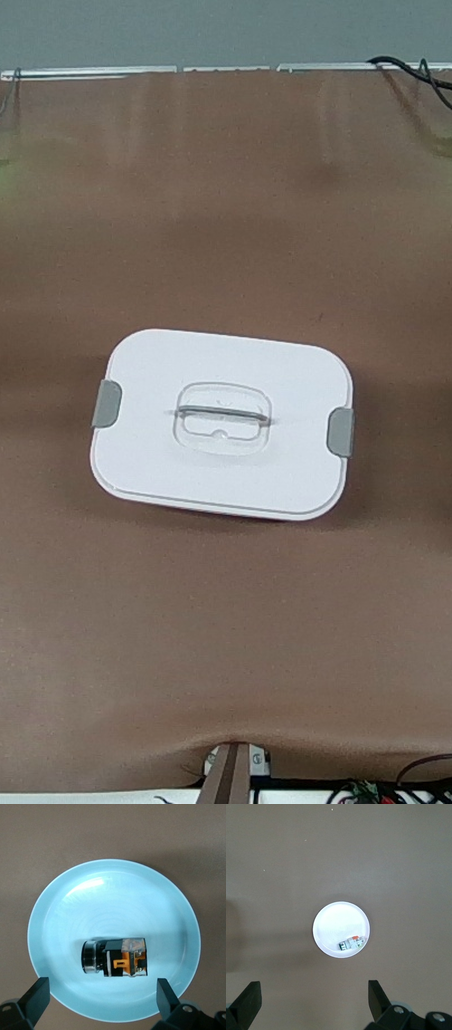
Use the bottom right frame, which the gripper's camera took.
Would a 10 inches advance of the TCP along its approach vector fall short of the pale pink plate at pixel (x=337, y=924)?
yes
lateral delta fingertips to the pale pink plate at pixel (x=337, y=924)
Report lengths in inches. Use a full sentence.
To line the gripper up with the pale pink plate at pixel (x=337, y=924), it needs to move 2.0 inches right.
